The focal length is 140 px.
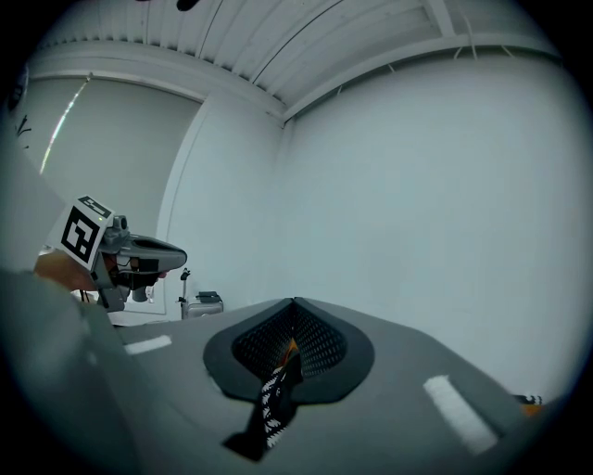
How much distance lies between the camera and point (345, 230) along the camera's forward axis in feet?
2.892

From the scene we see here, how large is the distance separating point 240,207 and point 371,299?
1.363m

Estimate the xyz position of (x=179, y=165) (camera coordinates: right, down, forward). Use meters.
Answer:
(-1.077, -0.634, 0.978)

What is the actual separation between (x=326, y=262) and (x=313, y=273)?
5.44 inches

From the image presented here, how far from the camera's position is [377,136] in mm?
783

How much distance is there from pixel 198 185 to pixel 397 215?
156.8 cm

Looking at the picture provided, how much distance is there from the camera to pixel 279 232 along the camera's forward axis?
54.15 inches

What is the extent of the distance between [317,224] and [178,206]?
1.230 m

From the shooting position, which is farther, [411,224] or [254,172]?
[254,172]

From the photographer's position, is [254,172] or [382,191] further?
[254,172]

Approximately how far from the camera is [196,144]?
1.042 meters

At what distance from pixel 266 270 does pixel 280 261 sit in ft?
0.852

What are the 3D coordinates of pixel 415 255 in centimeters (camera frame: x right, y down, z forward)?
(58.5, 10.2, 56.6)

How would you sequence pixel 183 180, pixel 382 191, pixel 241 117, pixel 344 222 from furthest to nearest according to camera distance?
pixel 241 117, pixel 183 180, pixel 344 222, pixel 382 191

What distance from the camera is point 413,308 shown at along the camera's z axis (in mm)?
515

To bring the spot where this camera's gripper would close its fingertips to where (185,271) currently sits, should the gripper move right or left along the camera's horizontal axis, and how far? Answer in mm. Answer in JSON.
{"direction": "left", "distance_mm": 912}

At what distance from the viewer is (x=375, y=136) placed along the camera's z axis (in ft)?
2.604

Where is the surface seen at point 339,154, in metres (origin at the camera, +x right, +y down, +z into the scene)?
(0.341, -0.644, 1.006)

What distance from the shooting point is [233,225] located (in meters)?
1.338

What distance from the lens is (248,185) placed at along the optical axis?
140.3 centimetres

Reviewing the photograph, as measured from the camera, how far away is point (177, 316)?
37.43 inches

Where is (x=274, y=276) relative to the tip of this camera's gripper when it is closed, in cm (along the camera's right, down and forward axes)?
(-21.0, 35.7, 121.4)

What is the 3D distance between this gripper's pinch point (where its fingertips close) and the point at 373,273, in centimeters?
75.8

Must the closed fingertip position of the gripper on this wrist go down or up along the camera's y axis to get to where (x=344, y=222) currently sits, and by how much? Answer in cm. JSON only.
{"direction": "up", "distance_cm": 13.7}

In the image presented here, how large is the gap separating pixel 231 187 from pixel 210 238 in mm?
543

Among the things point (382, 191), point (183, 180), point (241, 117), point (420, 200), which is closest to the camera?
point (420, 200)

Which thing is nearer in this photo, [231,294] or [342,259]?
[342,259]
